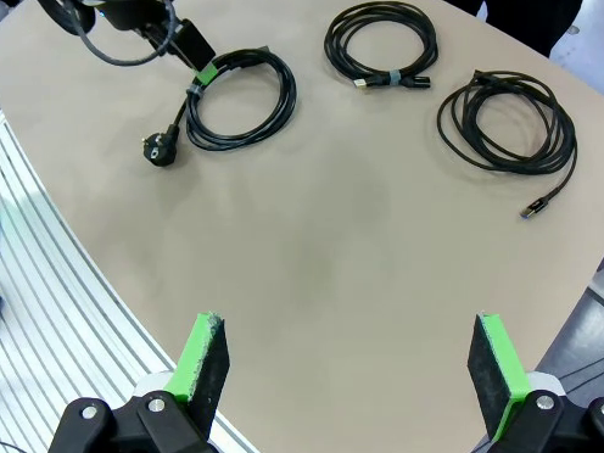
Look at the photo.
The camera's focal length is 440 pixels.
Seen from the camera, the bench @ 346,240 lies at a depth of 46.2 centimetres.
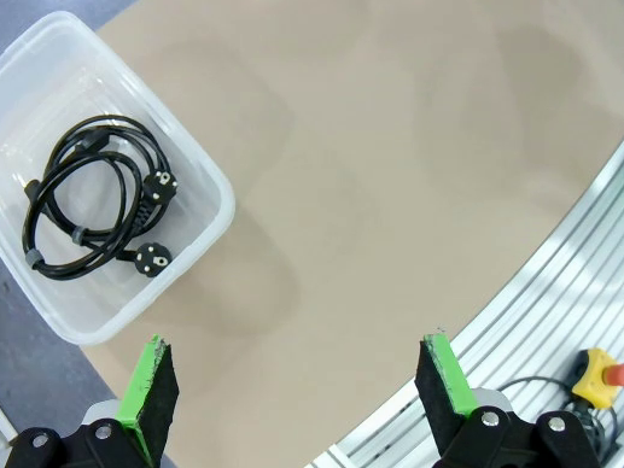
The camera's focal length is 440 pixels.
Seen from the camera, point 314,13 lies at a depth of 52.6 centimetres.
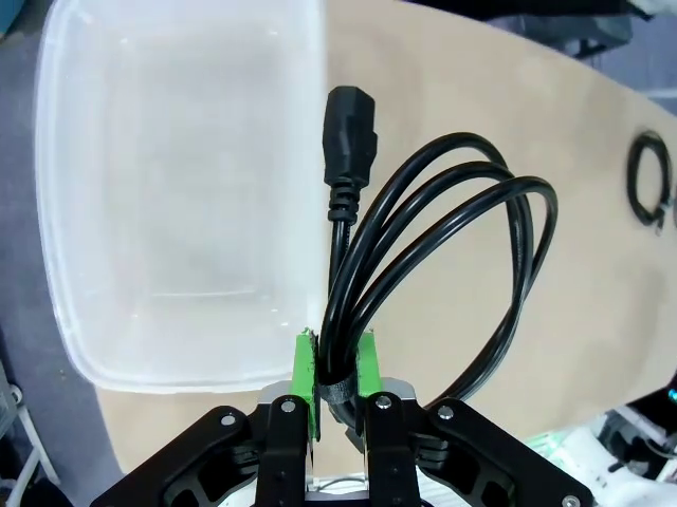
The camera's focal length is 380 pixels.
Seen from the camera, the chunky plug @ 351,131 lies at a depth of 14.3 centimetres.
